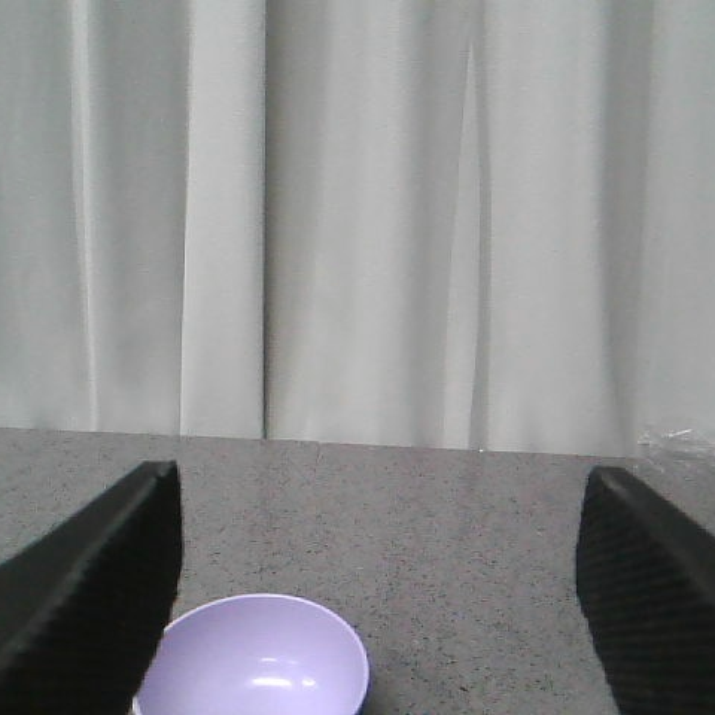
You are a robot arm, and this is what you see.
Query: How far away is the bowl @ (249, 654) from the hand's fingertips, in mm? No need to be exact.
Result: approximately 419 mm
